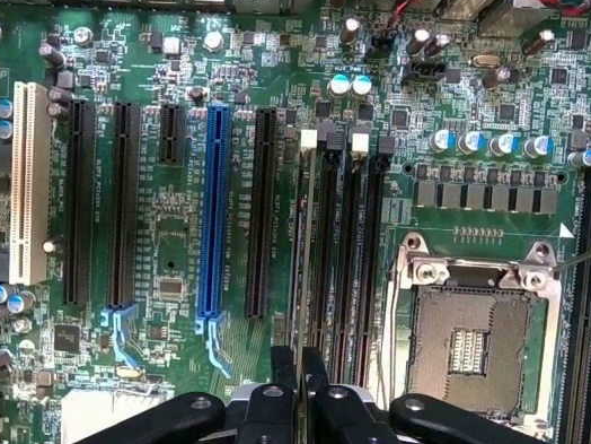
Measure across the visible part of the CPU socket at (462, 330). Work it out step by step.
Physical span ~ 7.9 cm
Edge pixels: (381, 324), (557, 339)
Span in the image = sqrt((557 - 381)**2 + (339 - 324)**2) = 177 px
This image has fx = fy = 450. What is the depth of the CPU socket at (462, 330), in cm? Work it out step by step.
Distance from the camera = focal length * physical span / span in the image = 450 * 7.9 / 177 = 20.1 cm
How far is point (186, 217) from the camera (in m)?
0.200
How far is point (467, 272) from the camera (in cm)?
19.4
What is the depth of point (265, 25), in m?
0.193
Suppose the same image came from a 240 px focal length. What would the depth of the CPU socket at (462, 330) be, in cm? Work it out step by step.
Distance from the camera = focal length * physical span / span in the image = 240 * 7.9 / 177 = 10.7 cm
